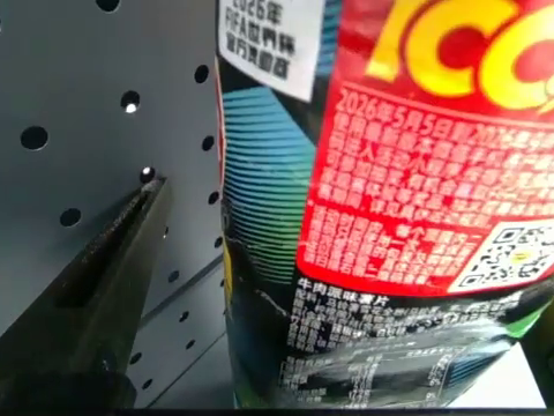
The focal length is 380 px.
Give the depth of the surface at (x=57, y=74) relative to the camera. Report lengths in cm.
9 centimeters
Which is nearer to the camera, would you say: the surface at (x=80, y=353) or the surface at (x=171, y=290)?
the surface at (x=80, y=353)
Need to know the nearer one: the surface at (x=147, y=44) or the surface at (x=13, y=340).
the surface at (x=13, y=340)
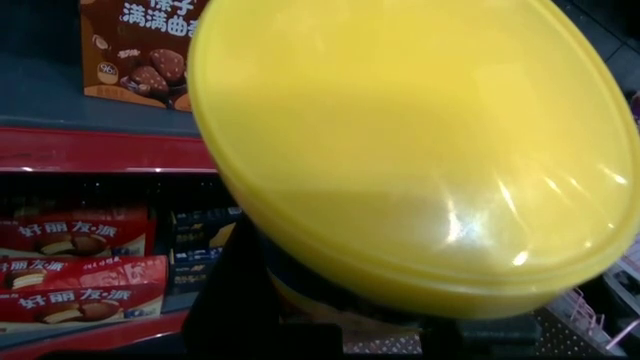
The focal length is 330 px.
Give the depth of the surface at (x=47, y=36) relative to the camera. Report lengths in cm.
40 centimeters
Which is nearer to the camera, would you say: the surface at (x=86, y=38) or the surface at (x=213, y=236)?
the surface at (x=86, y=38)
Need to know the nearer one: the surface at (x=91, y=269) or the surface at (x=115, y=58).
the surface at (x=115, y=58)
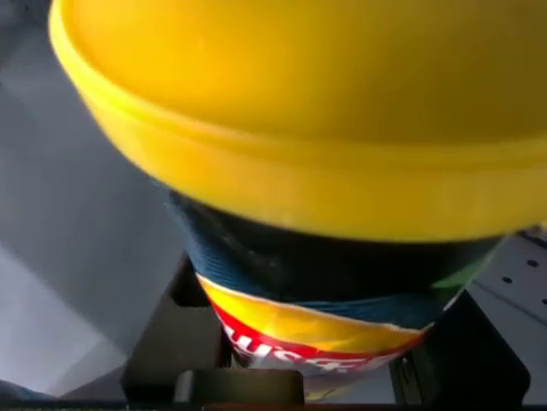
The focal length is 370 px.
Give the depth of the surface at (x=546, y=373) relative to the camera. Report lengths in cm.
23 centimeters
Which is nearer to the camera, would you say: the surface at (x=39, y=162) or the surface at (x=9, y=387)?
the surface at (x=9, y=387)
